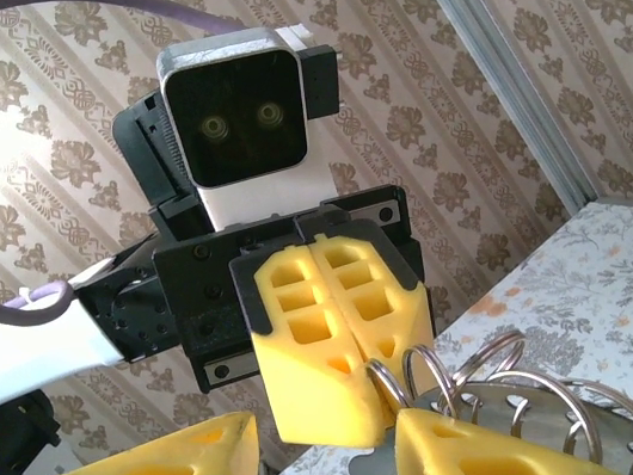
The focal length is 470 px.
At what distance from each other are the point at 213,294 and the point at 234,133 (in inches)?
2.30

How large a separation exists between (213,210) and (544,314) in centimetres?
58.8

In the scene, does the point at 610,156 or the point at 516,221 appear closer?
the point at 610,156

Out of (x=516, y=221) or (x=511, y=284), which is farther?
(x=516, y=221)

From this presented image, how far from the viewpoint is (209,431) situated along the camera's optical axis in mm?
80

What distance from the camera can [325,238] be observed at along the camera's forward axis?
0.156m

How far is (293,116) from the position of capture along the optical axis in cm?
15.7

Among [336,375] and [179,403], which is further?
[179,403]

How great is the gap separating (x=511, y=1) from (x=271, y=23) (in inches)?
13.67

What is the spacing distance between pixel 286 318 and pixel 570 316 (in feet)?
1.910

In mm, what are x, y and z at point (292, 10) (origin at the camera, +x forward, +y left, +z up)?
(701, 36, 337)

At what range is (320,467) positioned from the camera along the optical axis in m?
0.687

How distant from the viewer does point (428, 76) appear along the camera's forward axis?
0.754 m

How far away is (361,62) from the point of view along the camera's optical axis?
0.731 meters

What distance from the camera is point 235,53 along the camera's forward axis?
5.52 inches

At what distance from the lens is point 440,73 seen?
757 mm

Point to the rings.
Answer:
(385, 381)

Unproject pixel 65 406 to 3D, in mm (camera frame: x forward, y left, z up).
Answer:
(726, 398, -267)
